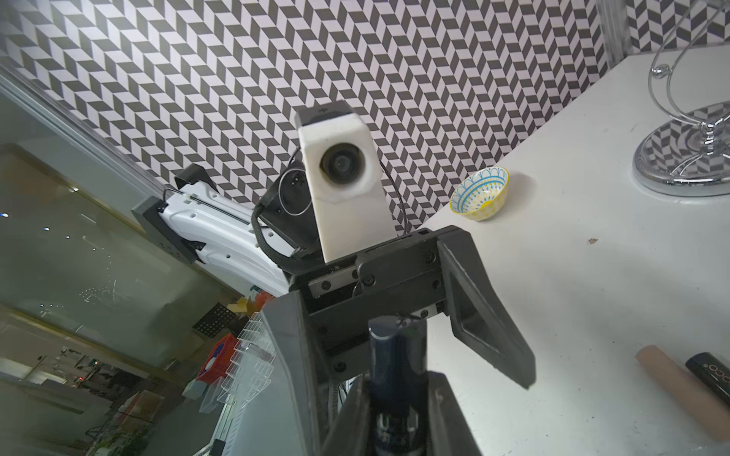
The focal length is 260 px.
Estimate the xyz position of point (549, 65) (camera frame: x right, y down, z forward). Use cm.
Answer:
(37.1, -36.8, 57.6)

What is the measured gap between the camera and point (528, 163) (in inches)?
21.55

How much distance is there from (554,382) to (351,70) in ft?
1.91

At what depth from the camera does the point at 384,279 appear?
160 mm

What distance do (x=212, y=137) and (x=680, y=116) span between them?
82.4cm

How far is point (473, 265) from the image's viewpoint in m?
0.13

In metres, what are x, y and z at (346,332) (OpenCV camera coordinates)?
(-0.024, 0.054, 0.158)

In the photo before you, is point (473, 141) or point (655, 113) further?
point (473, 141)

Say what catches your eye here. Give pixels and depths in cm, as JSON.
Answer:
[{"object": "beige lipstick", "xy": [680, 387], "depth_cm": 20.8}, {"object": "glossy black lipstick", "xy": [397, 371], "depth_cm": 7.2}]

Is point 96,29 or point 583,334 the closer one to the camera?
point 583,334

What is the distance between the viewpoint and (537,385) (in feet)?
0.93

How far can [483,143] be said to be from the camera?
635 millimetres

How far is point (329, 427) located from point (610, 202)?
456mm

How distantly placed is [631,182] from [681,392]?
10.97 inches

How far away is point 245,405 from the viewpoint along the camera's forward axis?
608 mm

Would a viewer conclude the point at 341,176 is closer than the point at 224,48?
Yes

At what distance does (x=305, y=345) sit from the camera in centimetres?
11.1

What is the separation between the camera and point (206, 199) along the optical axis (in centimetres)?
31.8
